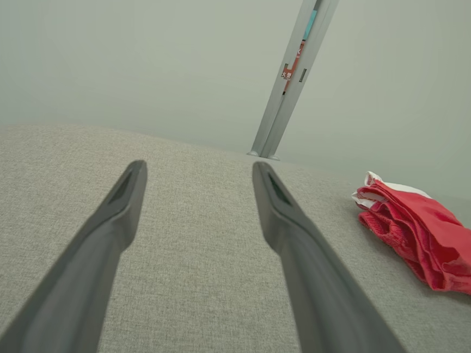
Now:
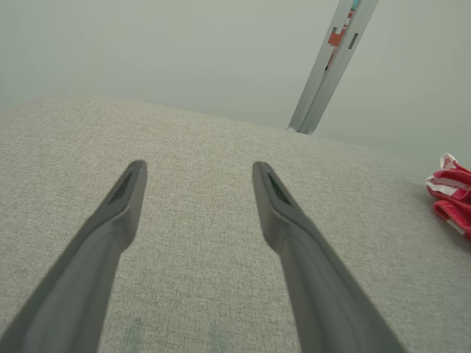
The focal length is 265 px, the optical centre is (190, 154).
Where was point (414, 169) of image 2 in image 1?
[349, 187]
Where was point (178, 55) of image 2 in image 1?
[148, 86]
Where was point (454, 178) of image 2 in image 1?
[375, 193]
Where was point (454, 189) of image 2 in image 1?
[373, 202]
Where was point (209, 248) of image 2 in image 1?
[162, 254]
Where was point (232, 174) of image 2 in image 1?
[188, 192]
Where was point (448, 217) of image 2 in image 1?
[368, 226]
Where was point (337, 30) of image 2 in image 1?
[288, 66]
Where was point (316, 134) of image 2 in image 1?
[276, 157]
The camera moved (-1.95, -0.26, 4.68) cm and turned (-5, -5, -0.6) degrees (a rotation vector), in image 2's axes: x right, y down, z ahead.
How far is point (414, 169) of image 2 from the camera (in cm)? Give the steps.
Match in image 1: (349, 187)
Lens distortion: too large to triangulate
Depth ≈ 37.6 cm
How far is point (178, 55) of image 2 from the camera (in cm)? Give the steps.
Match in image 1: (148, 86)
Lens distortion: small
Without the rotation = (148, 86) rotated by (5, 5, 0.6) degrees = (171, 61)
Shift in x = 171 - 178 = -7 px, too small to triangulate
Depth ≈ 66.1 cm
